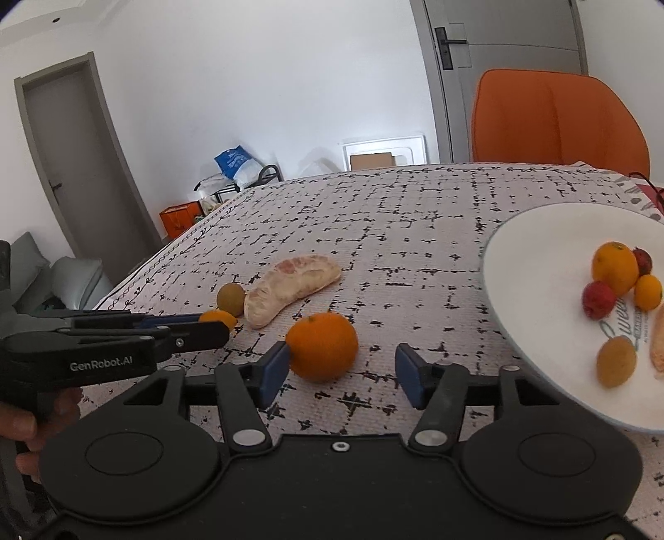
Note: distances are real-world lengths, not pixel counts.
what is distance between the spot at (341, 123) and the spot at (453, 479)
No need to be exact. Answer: 182cm
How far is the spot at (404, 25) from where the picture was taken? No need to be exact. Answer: 117cm
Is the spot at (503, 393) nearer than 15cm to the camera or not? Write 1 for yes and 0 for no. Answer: 1
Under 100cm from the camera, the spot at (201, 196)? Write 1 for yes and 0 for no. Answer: 0
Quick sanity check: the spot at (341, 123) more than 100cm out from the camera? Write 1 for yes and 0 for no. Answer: 1
